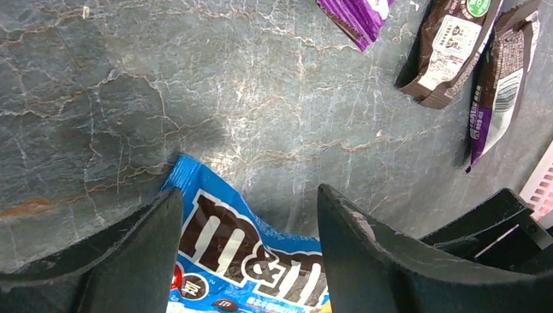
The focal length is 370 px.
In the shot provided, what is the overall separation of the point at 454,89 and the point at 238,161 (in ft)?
0.525

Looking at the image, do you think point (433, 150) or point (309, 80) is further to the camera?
point (433, 150)

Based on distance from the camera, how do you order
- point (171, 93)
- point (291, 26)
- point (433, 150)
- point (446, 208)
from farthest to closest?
point (446, 208), point (433, 150), point (291, 26), point (171, 93)

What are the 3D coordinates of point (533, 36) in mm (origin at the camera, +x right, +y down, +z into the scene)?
(182, -86, 272)

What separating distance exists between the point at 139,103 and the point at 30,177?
42 mm

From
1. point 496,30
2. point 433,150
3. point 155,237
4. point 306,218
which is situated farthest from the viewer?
point 433,150

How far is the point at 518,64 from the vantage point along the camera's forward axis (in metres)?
0.269

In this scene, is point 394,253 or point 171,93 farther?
point 171,93

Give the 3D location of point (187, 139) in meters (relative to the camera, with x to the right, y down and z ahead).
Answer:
(-0.035, -0.007, 0.144)

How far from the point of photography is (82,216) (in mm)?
127

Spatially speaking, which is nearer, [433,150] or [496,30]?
[496,30]

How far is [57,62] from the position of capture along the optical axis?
0.105 metres

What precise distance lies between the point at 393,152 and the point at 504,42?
0.342 feet

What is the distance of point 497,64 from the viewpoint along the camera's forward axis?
0.261 metres

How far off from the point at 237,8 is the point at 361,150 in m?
0.121

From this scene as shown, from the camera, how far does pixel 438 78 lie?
0.726ft

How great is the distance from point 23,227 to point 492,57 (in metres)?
0.287

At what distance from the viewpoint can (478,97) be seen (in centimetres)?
28.9

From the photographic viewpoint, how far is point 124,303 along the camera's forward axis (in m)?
0.082

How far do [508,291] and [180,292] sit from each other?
0.428ft

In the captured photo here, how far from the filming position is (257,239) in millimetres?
151

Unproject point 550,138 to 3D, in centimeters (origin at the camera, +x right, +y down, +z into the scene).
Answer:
(34.4, -2.3, 48.5)

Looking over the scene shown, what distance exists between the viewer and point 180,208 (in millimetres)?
144
